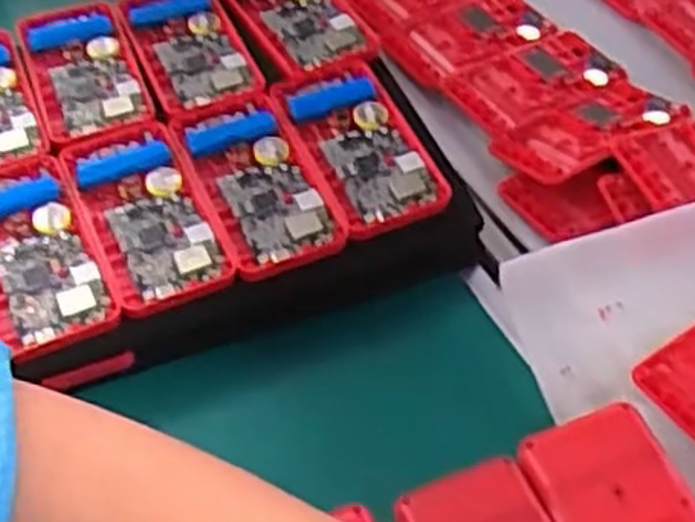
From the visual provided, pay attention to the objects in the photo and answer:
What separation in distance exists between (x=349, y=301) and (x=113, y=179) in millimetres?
142

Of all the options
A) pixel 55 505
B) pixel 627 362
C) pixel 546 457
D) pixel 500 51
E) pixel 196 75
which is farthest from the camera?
pixel 500 51

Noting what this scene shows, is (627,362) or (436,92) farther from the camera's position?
(436,92)

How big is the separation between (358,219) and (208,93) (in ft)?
0.413

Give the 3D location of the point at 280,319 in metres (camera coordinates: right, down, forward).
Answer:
(-0.036, 0.031, 0.536)

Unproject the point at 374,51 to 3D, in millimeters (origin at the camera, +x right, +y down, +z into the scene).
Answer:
(16, -125, 606)

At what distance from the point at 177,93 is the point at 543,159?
21.8 centimetres

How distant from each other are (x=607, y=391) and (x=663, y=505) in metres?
0.077

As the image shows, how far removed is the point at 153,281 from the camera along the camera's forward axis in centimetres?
51.1

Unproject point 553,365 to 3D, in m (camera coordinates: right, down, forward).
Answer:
(0.104, 0.053, 0.517)

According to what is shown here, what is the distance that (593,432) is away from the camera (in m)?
0.467

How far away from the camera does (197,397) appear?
529mm

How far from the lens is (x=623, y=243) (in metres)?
0.545

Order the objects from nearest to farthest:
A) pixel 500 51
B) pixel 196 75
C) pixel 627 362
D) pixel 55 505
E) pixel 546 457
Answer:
pixel 55 505 < pixel 546 457 < pixel 627 362 < pixel 196 75 < pixel 500 51

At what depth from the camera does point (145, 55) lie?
607 mm

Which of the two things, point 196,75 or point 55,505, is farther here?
point 196,75

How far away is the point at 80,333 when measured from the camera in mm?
492

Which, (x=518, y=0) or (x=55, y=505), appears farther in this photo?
(x=518, y=0)

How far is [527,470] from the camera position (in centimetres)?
45.9

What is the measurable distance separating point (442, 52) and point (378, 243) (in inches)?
7.48

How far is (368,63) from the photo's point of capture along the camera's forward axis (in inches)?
23.54

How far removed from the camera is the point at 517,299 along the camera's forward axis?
0.530m

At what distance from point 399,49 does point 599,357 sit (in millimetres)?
251
